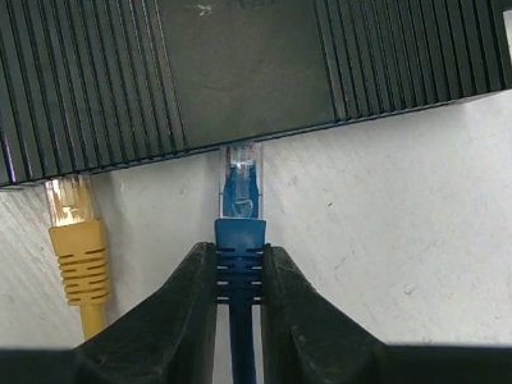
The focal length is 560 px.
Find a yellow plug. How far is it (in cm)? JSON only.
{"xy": [78, 232], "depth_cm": 14.5}
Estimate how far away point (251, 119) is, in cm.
14.0
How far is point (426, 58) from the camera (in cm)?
14.6
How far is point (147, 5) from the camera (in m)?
0.14
